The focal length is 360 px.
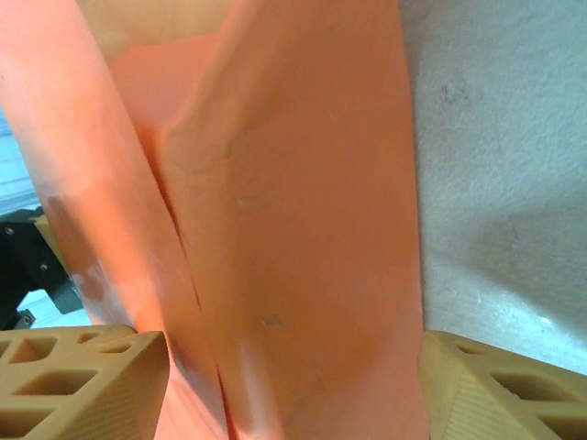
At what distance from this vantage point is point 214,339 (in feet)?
0.241

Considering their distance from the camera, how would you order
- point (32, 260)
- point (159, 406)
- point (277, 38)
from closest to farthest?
point (277, 38) < point (159, 406) < point (32, 260)

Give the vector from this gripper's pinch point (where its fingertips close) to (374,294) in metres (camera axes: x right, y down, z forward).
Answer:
(0.022, -0.013, 0.004)

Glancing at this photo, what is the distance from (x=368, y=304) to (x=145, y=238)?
0.059 meters

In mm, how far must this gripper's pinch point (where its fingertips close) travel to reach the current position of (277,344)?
16

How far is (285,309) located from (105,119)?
5.3 centimetres

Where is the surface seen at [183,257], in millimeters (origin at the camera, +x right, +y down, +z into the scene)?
(-20, 7, 68)

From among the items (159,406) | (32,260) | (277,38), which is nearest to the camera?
(277,38)

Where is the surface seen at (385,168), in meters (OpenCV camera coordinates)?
(0.024, -0.013, 0.093)

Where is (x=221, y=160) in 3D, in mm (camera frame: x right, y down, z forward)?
(-12, -10, 64)

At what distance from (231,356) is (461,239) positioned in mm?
71

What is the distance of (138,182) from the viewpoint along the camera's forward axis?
6.8 cm

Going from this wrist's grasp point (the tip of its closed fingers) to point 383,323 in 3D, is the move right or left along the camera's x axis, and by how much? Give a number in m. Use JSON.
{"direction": "right", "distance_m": 0.026}

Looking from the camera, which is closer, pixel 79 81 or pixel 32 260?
pixel 79 81

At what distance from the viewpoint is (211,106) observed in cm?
6.2

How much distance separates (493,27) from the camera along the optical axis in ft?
0.260

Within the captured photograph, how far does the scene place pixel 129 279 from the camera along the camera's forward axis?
99mm

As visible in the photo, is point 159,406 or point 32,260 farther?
point 32,260

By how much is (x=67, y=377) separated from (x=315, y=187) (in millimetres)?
64

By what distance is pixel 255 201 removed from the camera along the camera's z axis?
0.070m

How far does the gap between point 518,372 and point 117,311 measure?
0.389 feet

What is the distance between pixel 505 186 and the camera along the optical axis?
0.089 metres

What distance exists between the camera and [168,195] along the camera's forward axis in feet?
0.208

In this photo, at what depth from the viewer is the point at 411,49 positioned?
0.094 metres

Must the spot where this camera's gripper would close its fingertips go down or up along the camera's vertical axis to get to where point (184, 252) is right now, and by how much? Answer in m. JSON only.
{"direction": "up", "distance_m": 0.027}

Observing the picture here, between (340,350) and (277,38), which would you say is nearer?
(277,38)

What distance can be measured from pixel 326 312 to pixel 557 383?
0.152 feet
